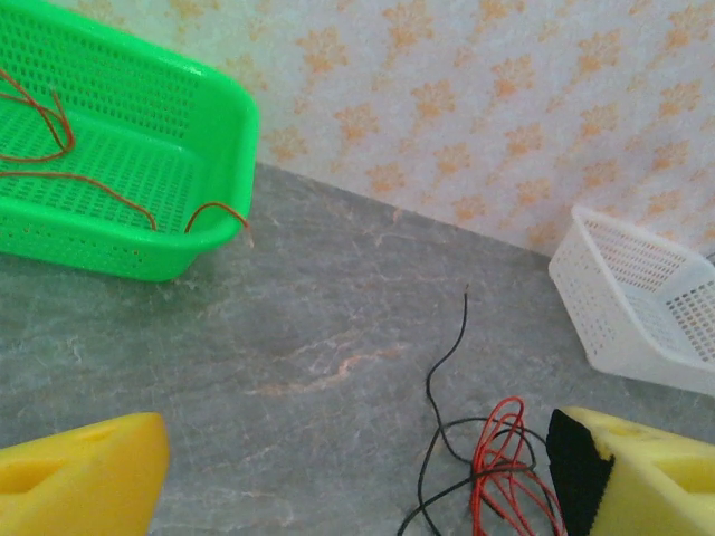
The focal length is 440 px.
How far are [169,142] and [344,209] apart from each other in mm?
225

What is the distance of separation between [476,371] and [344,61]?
0.377 m

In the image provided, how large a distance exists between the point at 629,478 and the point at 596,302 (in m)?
0.593

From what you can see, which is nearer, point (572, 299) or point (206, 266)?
point (206, 266)

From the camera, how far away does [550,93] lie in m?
0.527

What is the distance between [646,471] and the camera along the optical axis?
6.4cm

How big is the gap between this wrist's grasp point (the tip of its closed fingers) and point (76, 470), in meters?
0.051

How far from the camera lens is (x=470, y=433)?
0.442 meters

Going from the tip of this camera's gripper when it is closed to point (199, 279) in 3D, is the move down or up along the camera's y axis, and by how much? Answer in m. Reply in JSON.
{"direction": "up", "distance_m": 0.025}

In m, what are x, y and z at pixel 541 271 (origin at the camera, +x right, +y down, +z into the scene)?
(0.303, 0.004, 0.702)

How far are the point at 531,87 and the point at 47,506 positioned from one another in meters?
0.582

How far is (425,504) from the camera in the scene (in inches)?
14.50

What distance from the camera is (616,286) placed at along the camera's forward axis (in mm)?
550

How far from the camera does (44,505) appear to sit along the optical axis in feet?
0.198

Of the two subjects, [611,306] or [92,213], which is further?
[611,306]

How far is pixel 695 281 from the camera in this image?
763 millimetres

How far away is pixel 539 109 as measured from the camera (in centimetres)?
54.3

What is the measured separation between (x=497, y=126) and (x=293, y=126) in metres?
0.258

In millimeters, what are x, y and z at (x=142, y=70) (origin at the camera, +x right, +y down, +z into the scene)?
(-218, -207, 454)

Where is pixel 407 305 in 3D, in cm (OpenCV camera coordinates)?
(6.5, 4.3, 51.9)

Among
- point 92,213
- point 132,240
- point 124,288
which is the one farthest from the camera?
point 92,213

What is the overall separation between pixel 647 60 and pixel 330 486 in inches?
22.46

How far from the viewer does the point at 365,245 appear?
55.5cm

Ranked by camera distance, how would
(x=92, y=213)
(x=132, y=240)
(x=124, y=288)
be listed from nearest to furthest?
(x=132, y=240) → (x=124, y=288) → (x=92, y=213)

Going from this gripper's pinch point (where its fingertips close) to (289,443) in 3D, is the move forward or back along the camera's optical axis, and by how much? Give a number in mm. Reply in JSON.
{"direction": "forward", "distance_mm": 263}

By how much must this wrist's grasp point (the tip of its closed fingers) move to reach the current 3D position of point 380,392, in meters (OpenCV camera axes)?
(0.026, 0.085, 0.332)

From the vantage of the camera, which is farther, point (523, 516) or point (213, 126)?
point (213, 126)
